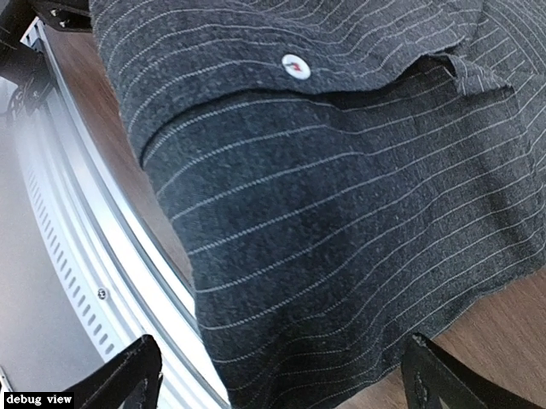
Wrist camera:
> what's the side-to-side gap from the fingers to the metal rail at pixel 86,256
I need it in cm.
left: 18.3
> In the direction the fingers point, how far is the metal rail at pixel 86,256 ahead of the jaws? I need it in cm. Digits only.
12.7
